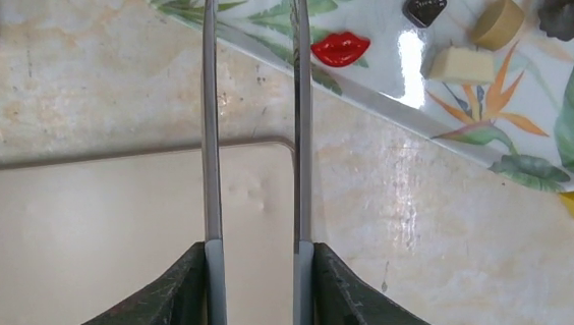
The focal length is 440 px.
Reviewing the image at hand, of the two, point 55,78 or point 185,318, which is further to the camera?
point 55,78

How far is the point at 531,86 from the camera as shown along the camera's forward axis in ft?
0.837

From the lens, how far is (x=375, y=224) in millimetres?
281

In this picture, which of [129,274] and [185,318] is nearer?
[185,318]

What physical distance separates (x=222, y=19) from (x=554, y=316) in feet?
0.933

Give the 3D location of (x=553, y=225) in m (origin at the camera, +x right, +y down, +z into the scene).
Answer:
(0.167, 0.040, 0.277)

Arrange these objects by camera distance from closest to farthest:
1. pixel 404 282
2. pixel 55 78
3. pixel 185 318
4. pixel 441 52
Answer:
pixel 185 318 → pixel 441 52 → pixel 55 78 → pixel 404 282

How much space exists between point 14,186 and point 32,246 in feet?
0.139

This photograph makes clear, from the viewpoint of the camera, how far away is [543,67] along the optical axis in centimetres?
25.2

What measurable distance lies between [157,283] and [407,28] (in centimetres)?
20.5

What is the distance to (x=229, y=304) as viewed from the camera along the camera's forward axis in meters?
0.295

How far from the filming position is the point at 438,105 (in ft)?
0.850

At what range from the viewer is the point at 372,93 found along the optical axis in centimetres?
25.5

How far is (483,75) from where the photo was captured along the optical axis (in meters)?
0.230

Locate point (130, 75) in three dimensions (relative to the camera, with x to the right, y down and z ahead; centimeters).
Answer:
(-9.5, -5.2, 26.7)

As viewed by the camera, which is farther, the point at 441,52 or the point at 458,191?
the point at 458,191

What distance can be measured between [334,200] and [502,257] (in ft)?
0.377

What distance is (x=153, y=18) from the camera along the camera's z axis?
0.851 ft

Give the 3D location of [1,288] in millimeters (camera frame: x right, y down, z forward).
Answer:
(-203, 89, 299)

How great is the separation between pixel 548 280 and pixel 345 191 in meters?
0.146

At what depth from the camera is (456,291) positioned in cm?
28.9

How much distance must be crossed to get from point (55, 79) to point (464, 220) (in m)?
0.269

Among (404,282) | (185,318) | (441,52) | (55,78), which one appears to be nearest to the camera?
(185,318)
